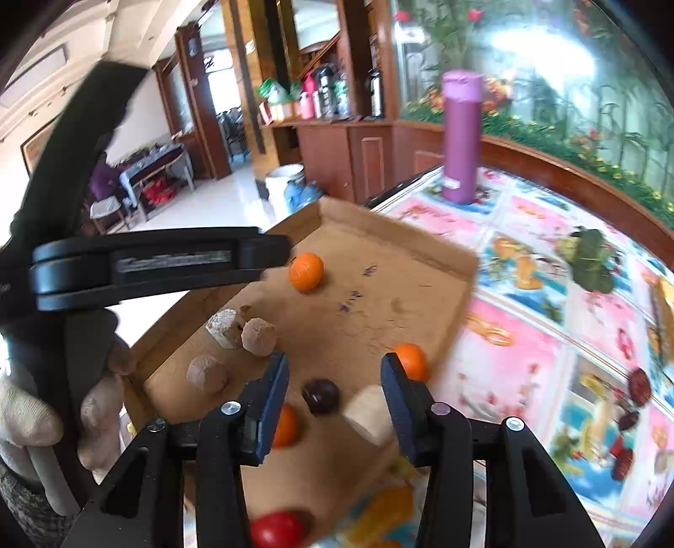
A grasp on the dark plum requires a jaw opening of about 26 millimeters.
